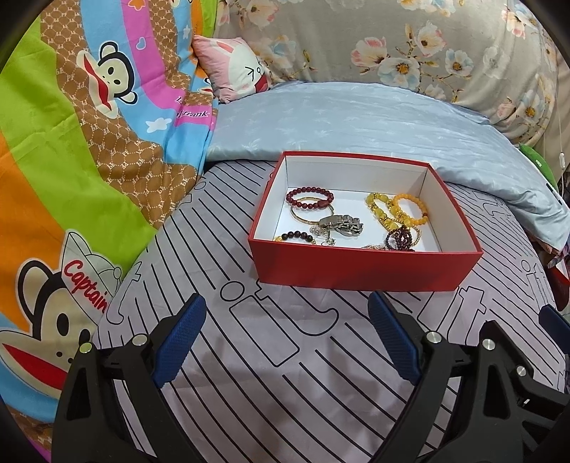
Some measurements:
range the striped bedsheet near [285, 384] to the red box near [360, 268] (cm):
12.0
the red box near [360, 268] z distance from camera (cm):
18.2
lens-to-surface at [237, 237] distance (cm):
27.5
